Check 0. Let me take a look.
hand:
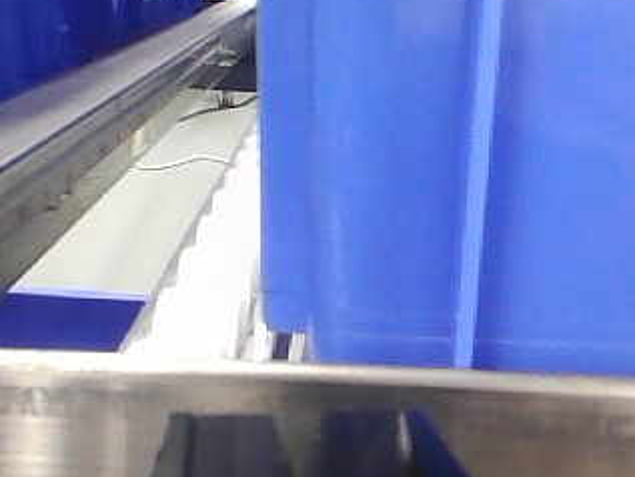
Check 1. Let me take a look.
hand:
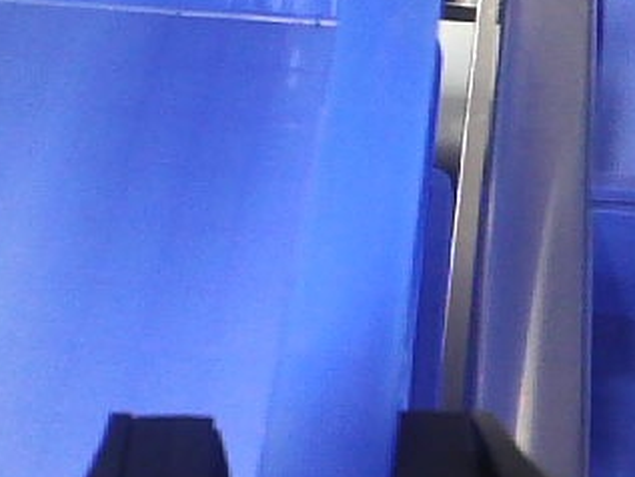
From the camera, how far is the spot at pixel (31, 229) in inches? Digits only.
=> 12.5
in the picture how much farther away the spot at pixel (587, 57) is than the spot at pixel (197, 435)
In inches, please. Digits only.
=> 11.6
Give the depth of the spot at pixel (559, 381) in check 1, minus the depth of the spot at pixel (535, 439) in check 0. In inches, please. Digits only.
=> 5.2
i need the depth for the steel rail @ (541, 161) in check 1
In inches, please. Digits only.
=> 14.6
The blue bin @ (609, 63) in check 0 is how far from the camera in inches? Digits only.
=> 7.1
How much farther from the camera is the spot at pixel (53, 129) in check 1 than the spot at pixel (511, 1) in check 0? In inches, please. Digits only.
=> 6.3
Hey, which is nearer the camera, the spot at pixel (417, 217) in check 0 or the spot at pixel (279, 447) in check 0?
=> spot at pixel (279, 447) in check 0
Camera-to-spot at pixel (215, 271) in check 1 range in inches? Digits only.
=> 12.2
